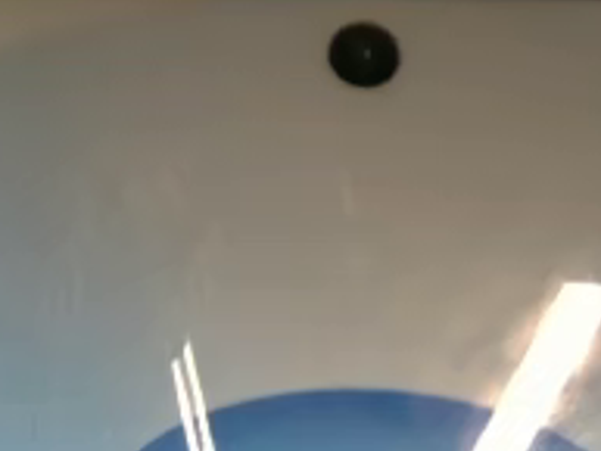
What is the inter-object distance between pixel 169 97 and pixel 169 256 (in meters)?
0.01

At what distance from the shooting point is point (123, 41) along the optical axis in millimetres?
54

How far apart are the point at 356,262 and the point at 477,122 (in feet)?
0.04

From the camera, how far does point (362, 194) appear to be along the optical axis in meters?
0.06

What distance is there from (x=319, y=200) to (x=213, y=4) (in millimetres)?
12

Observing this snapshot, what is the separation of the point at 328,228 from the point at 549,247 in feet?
0.04

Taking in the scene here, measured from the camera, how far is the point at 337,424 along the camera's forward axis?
6.6cm

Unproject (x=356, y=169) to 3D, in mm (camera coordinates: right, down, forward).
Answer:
(3, -3, 56)

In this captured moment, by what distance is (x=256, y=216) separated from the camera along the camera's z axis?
5.9cm

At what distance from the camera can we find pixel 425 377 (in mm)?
63

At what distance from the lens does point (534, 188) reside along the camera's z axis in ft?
0.18

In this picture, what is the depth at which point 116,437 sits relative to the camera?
0.07m

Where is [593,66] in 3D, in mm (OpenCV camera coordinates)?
(15, -8, 51)

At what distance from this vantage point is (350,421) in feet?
0.22

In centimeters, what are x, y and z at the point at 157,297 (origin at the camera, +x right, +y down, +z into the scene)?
(-0.9, 0.4, 6.3)

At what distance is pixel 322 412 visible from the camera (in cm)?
6.6

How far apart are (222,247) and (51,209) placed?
0.033 feet
